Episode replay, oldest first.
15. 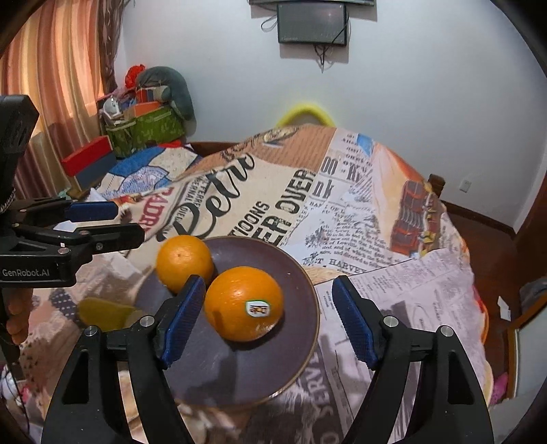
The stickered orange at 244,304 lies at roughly 0.149 meters from the camera.
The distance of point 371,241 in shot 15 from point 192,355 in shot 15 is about 0.266 meters.
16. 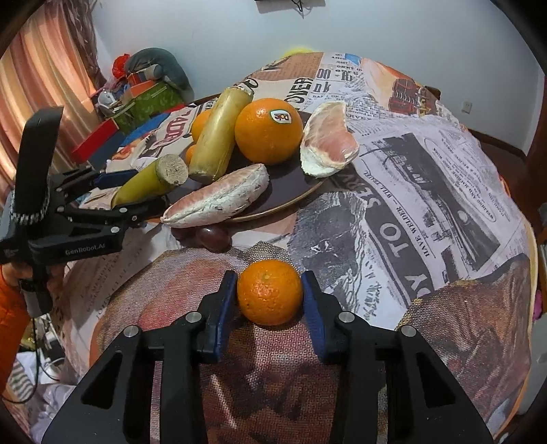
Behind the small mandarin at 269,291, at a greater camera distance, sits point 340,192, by 0.063 meters.
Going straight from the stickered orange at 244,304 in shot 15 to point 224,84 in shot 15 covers 1.525 meters.
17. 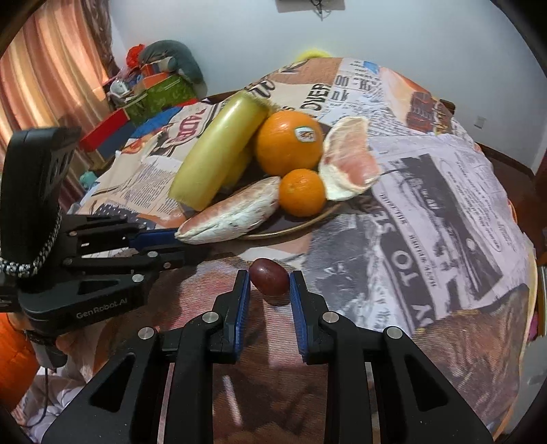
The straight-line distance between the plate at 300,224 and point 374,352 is 0.105 meters.
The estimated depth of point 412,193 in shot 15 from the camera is 0.376 meters.
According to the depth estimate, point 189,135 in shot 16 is 0.295 meters from the camera.
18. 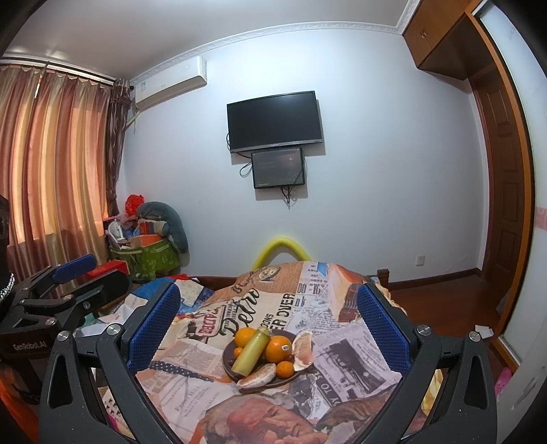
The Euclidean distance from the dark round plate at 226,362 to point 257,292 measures 0.364 meters.
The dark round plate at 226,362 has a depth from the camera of 0.399 meters.
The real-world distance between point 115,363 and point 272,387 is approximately 0.389 meters.
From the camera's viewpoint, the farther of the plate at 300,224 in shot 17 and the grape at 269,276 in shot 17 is the plate.
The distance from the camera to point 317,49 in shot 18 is 1.337 meters.
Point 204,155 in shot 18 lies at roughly 1.731 meters from the camera.
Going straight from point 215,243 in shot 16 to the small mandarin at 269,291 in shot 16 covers 0.066 meters.
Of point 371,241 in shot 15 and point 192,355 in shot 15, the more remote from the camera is point 371,241 in shot 15.
